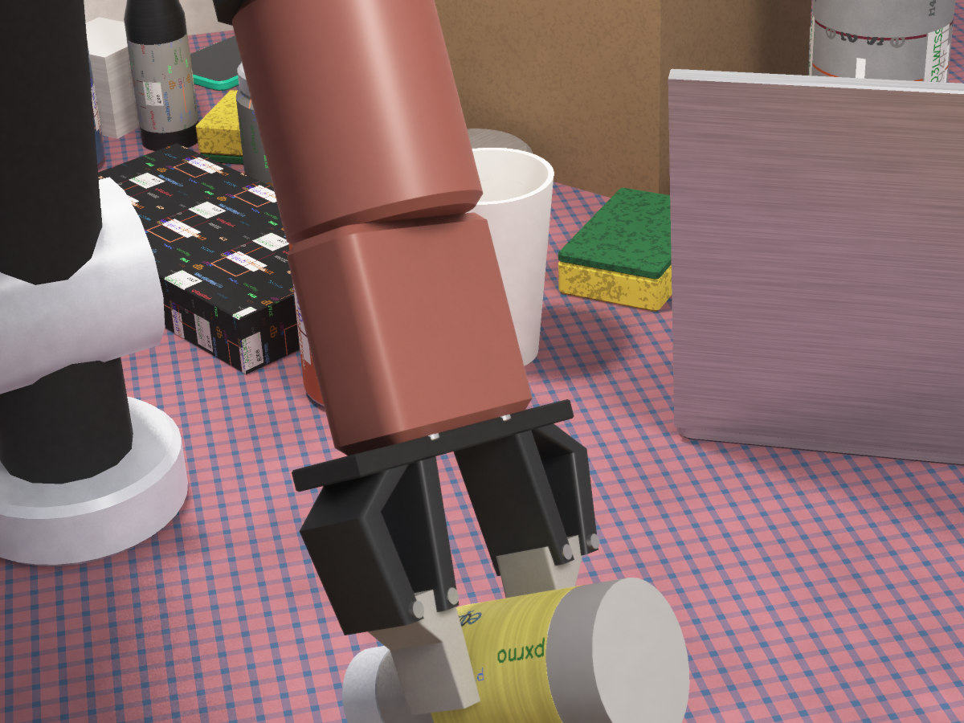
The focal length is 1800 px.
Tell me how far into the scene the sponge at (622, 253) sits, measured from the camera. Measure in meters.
1.076m
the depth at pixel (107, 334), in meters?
0.841m
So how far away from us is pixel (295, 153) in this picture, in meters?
0.490m
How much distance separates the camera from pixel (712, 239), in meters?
0.860m
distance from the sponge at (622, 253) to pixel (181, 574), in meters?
0.353m
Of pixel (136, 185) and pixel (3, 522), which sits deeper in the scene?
Pixel (136, 185)
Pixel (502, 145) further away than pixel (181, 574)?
Yes
